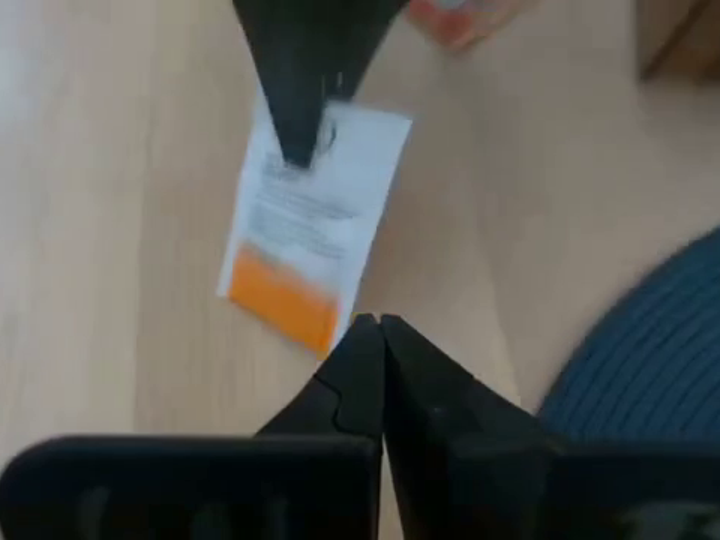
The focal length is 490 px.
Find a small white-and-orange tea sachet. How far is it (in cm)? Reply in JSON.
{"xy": [309, 209], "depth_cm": 15.7}
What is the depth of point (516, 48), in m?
0.215
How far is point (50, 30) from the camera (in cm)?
24.2
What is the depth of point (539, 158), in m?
0.196
